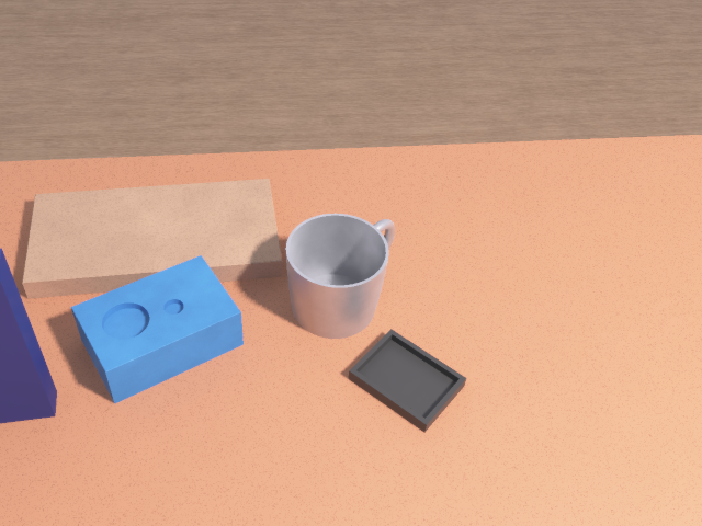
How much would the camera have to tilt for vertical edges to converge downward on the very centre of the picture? 43 degrees
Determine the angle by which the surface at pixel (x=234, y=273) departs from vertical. 0 degrees
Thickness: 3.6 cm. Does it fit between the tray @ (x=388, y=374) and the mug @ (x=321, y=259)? no
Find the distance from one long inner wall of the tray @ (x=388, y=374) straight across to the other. 5.3 cm
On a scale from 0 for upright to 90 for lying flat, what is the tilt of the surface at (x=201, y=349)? 0 degrees
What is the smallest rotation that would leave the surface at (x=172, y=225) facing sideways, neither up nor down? 90 degrees
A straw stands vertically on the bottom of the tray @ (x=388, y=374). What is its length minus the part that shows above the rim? 0.8 cm
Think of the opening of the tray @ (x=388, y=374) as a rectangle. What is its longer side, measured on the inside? 7.4 cm
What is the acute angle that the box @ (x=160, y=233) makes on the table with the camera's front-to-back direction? 76 degrees
